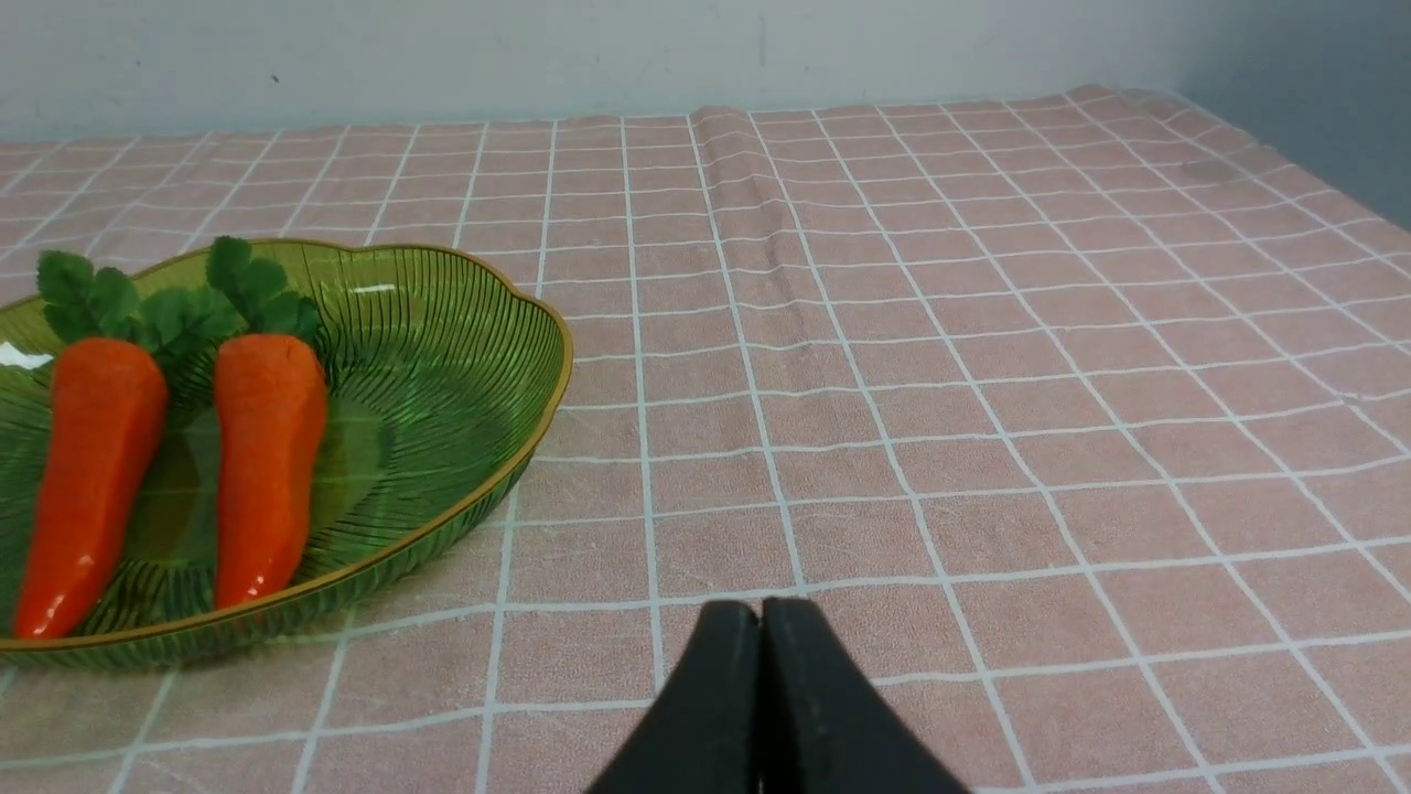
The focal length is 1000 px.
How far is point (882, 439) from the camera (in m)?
0.397
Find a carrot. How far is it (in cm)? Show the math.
Pixel: (271, 387)
Edges: (221, 422), (325, 420)
Apparent span = √((325 − 221)² + (422 − 420)²) = 104 px
Actual span ≈ 3.6 cm
Depth = focal length × actual span / apparent span = 1000 × 3.6 / 104 = 34.6 cm
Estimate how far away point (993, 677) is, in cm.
29.5
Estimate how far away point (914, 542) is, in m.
0.345
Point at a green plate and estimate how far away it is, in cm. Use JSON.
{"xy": [443, 349], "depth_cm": 43.5}
